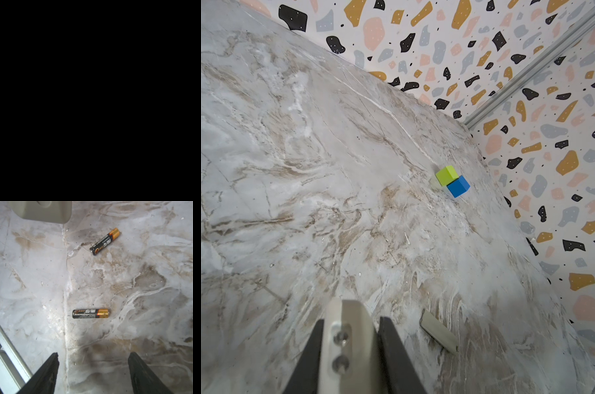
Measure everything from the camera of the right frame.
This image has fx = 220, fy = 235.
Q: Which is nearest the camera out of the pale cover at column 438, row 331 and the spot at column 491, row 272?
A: pale cover at column 438, row 331
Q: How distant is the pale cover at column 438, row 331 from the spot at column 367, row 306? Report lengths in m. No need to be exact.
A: 0.11
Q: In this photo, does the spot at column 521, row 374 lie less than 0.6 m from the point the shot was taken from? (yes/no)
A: yes
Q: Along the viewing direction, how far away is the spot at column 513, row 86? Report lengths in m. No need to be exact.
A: 0.81
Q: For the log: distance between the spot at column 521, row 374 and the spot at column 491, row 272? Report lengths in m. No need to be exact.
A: 0.15
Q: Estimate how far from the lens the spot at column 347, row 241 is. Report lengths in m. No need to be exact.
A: 0.27
